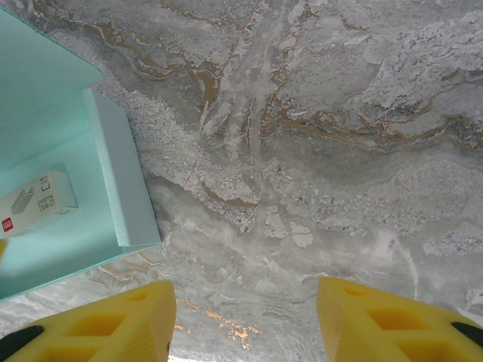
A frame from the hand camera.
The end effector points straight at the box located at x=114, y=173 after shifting three inches left and zero inches up.
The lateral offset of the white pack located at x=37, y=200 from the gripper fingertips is six inches left.
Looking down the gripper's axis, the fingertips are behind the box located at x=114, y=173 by three inches.
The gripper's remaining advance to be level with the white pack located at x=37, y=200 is four inches.
